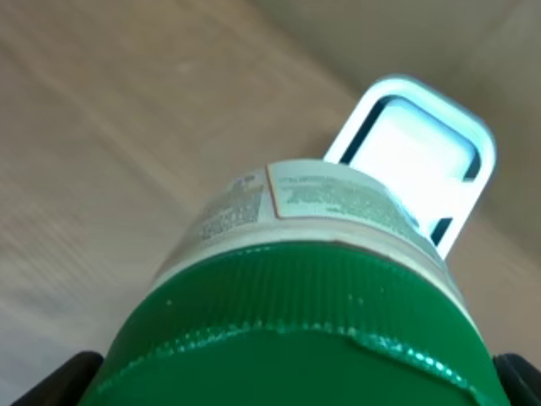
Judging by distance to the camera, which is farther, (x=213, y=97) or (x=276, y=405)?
(x=213, y=97)

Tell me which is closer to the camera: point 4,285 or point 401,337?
point 401,337

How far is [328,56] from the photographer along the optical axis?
42.3 cm

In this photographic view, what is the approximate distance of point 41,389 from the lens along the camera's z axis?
81 mm

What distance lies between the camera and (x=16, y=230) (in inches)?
13.09

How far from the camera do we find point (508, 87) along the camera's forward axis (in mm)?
336

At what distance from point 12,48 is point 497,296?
37.4cm

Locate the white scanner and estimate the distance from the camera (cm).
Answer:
[418, 149], 30.9 cm

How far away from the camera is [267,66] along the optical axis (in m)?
0.413

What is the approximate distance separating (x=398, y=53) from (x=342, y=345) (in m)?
0.351

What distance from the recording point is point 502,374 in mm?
84

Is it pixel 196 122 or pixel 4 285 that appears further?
pixel 196 122

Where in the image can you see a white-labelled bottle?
[308, 210]

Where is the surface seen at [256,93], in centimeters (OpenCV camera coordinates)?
(-1.0, -8.0, 40.1)

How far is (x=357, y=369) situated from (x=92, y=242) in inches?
11.77

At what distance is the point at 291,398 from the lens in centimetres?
6.4

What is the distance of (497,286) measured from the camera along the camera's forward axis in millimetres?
376

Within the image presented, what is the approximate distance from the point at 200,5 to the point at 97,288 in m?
0.229

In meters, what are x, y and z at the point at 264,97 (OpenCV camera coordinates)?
(-0.004, -0.078, 0.402)
